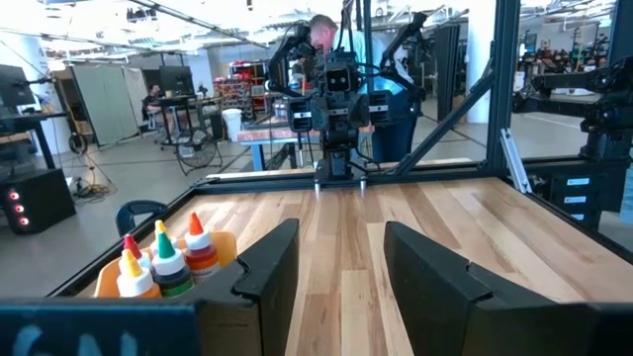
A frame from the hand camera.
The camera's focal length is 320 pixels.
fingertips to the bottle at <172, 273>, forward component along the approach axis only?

~0.169 metres

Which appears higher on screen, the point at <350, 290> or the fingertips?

The fingertips

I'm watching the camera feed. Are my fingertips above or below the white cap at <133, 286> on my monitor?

Above

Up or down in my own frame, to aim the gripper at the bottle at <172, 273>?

Down

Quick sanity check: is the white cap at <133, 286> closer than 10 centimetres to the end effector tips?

No

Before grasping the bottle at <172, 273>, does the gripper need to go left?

Yes

